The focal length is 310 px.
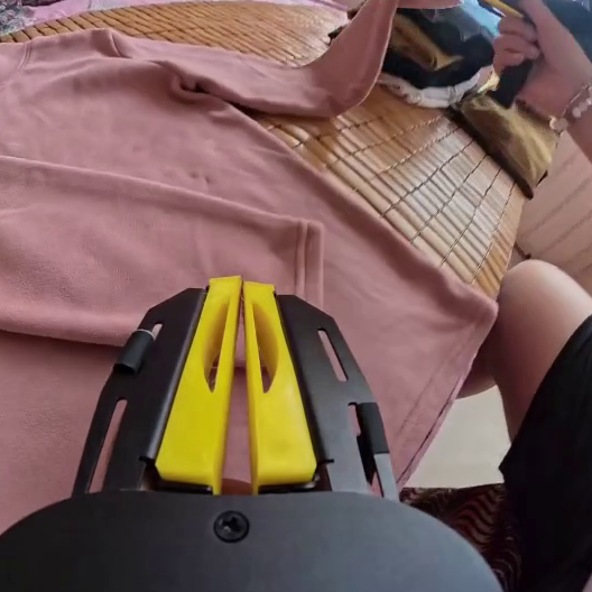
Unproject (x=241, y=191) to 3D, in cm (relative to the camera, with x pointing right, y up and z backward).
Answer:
(-4.7, 9.4, -26.9)

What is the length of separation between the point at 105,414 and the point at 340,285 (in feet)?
0.706

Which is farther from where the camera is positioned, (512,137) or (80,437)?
(512,137)

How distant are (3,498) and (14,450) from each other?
0.032 m

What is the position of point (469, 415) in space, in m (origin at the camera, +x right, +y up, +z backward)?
(0.738, -0.499, -1.188)

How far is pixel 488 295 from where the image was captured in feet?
1.141

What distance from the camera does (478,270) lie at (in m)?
0.359

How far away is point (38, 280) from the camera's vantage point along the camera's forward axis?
16.5 centimetres

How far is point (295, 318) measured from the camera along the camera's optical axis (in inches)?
4.06

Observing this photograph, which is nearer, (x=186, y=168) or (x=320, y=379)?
(x=320, y=379)

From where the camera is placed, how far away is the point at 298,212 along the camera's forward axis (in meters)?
0.280

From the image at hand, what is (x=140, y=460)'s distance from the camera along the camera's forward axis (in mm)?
59

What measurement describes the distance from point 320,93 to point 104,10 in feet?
1.726

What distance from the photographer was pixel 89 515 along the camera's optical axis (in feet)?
0.135

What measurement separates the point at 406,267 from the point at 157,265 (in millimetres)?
220

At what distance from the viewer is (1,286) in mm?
152

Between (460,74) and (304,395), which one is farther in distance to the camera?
(460,74)

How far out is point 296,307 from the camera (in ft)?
0.354

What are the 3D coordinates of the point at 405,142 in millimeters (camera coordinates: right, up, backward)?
(175, 230, -441)

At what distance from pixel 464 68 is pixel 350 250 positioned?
60.1 cm

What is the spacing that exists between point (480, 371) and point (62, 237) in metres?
0.541

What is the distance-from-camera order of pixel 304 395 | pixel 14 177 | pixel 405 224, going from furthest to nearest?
pixel 405 224 > pixel 14 177 > pixel 304 395

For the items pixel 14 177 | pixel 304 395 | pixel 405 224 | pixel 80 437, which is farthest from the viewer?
pixel 405 224
